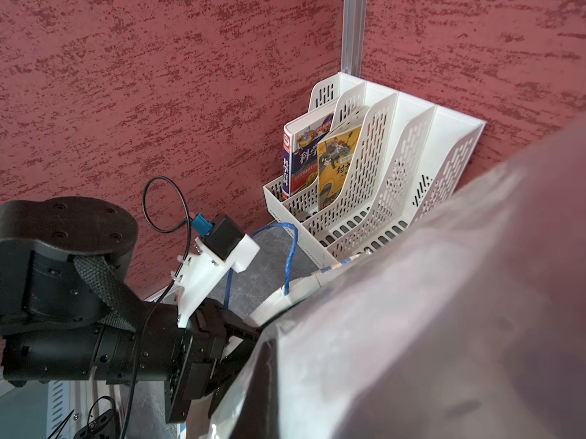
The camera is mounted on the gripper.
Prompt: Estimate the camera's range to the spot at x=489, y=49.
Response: 386 mm

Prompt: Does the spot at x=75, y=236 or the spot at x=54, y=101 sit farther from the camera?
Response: the spot at x=54, y=101

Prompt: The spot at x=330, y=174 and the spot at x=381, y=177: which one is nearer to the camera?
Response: the spot at x=330, y=174

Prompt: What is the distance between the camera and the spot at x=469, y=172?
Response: 501 mm

